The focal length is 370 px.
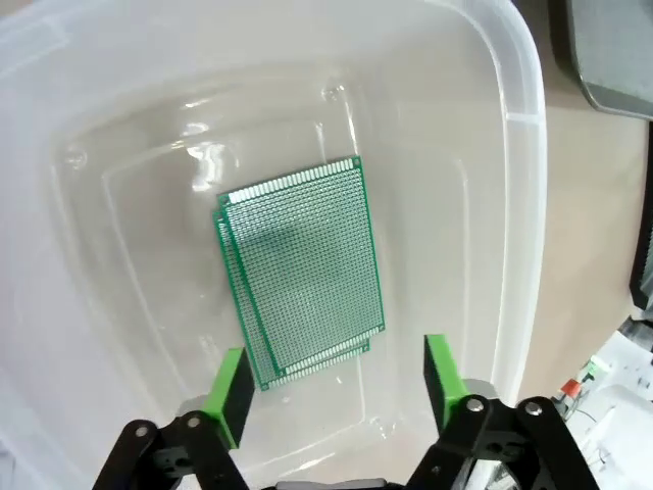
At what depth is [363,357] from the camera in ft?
0.829

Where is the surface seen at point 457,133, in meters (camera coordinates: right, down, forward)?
(0.057, -0.051, 0.150)

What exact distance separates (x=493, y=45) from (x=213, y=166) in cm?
13.4

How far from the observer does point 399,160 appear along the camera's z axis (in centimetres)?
19.5

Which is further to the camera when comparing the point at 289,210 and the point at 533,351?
the point at 533,351

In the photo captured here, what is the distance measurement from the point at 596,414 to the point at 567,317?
0.988 meters

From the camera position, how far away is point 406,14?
111mm

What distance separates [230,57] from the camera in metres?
0.154

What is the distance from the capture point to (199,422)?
0.097m

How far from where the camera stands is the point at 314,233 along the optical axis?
0.666ft

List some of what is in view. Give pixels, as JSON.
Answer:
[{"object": "clear box", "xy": [515, 204]}]

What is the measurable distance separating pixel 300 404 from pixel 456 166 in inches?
7.35

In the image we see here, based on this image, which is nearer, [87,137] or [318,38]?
[87,137]

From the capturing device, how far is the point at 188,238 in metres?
0.177

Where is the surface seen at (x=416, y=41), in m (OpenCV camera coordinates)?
(0.037, -0.086, 0.133)

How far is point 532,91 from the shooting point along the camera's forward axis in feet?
0.362

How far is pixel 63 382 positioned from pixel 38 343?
29mm

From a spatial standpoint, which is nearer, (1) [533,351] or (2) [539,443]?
(2) [539,443]
